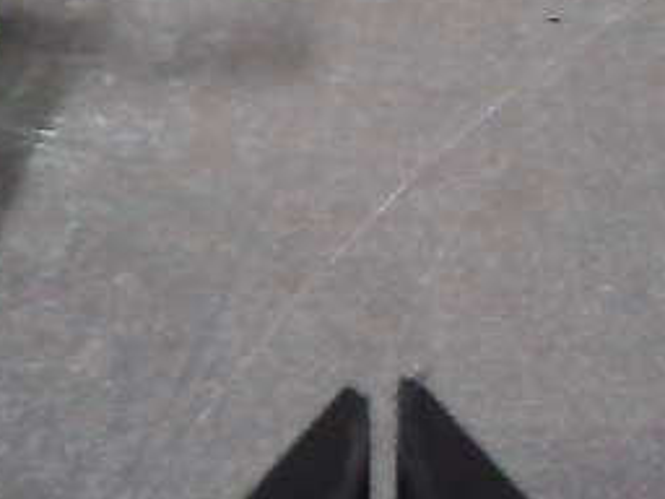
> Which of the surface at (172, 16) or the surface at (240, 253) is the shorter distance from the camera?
The surface at (240, 253)
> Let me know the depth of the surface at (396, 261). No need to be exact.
33 cm
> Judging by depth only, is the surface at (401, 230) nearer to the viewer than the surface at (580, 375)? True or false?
False
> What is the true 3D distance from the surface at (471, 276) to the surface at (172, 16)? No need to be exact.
19 cm
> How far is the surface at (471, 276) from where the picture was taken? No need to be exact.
33 cm
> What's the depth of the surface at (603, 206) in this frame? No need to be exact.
35 cm
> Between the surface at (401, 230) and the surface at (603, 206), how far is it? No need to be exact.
6 cm
